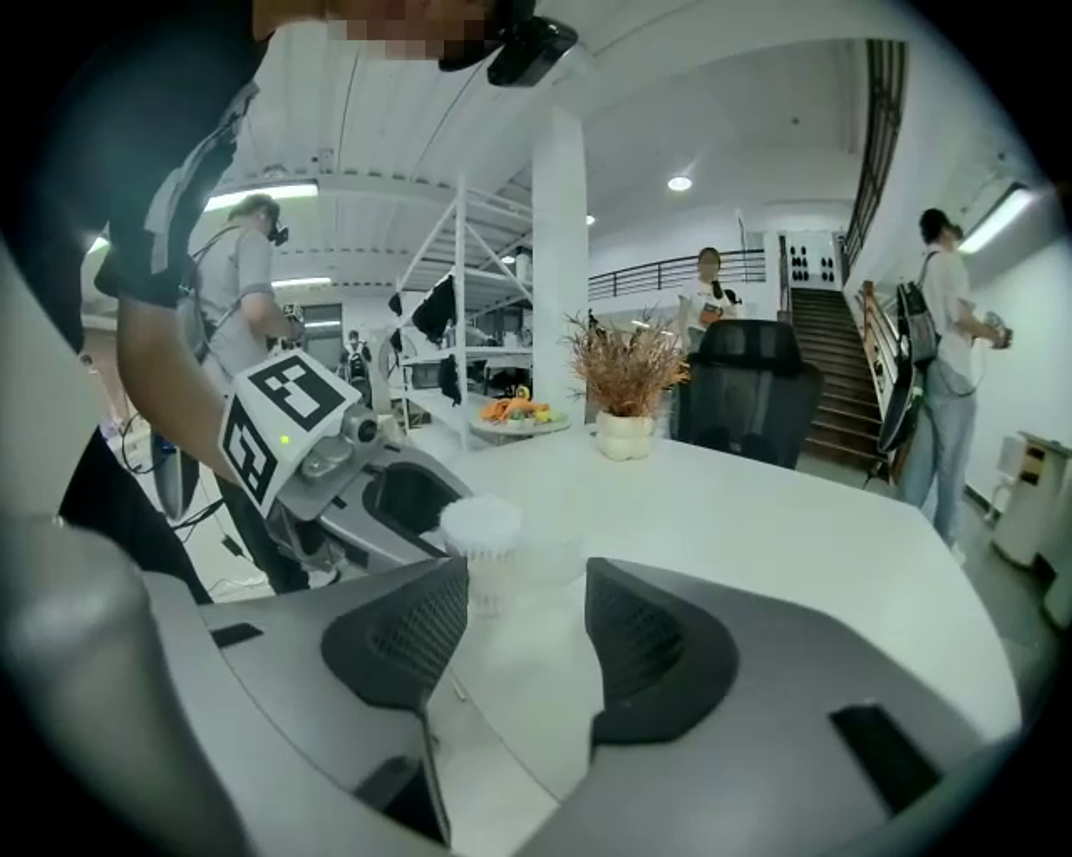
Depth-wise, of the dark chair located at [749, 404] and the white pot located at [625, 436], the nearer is the white pot.
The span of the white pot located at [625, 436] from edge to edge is 0.101 m.
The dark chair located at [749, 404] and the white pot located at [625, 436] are 0.616 m apart.
